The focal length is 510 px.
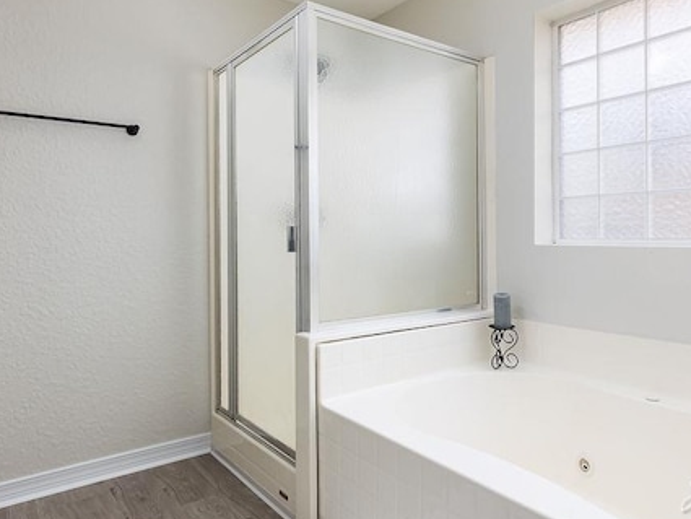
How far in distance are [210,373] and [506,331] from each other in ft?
4.90

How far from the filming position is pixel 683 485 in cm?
163

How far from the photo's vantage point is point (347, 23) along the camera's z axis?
2.02 metres

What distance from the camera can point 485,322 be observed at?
237cm

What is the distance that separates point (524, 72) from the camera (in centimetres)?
226

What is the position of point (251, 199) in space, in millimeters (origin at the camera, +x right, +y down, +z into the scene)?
(-443, -285, 2387)

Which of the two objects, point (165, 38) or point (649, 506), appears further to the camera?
point (165, 38)

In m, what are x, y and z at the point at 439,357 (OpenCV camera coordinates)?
(0.40, 0.41, 2.19)

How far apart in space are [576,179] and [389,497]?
61.6 inches

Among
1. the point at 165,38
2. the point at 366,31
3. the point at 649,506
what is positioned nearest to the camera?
the point at 649,506

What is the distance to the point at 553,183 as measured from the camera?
7.59 ft

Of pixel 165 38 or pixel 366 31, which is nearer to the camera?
pixel 366 31

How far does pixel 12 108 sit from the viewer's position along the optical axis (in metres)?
2.09

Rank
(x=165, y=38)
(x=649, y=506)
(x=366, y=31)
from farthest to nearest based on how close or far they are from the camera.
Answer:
(x=165, y=38) > (x=366, y=31) > (x=649, y=506)

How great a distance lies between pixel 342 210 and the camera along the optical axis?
2038 mm

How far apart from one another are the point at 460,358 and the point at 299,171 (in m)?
1.07

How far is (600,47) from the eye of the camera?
7.03 feet

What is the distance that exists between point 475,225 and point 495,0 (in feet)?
3.48

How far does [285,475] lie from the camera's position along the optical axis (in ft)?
6.70

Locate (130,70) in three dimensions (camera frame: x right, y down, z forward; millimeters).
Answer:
(-1022, -901, 2389)

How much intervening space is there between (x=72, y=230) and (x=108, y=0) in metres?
1.08

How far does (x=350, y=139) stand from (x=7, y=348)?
1.66 m
